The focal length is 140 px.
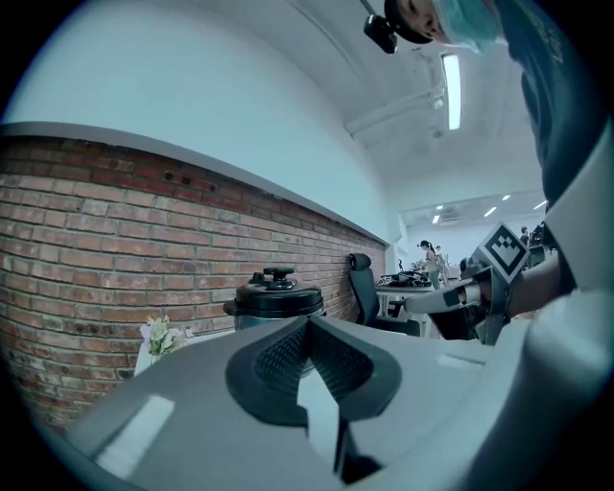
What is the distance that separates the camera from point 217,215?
0.56m

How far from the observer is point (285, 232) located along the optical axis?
84.6cm

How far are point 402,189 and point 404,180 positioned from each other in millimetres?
190

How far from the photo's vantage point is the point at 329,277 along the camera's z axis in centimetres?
114.2

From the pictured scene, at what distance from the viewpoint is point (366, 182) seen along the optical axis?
70.00 inches

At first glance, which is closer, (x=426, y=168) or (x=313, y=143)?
(x=313, y=143)

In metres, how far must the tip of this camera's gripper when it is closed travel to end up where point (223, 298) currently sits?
0.58

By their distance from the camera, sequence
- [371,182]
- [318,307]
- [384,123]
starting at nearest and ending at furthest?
[318,307], [384,123], [371,182]

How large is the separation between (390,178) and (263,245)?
10.237ft

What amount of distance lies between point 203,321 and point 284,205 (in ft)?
2.39

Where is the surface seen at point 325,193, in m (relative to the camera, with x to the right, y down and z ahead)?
(0.142, -0.378, 0.968)

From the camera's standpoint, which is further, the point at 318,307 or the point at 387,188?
the point at 387,188

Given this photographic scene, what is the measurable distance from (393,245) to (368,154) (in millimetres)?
1795

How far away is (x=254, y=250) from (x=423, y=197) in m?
3.07

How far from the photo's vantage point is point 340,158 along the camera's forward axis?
48.72 inches

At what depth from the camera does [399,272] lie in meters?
1.72

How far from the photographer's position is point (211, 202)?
1.789 ft

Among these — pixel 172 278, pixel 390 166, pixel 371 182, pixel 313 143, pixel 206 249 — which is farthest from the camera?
pixel 390 166

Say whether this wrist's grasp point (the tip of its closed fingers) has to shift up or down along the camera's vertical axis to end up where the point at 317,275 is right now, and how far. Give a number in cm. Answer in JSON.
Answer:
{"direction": "down", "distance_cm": 15.1}

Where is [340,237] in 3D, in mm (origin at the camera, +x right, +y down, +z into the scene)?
(326, -94, 1333)

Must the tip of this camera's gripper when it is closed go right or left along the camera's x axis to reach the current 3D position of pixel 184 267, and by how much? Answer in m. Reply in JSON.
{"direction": "left", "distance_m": 0.461}

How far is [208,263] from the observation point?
522 mm

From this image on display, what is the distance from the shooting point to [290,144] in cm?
74.2

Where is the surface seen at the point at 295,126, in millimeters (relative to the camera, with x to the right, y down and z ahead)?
(-68, -803, 792)

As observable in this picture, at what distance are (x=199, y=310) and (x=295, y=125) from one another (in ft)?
3.81

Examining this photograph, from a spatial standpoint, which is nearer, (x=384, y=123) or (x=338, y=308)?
(x=338, y=308)

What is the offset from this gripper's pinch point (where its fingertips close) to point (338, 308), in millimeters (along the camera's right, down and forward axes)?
(280, 483, 1089)
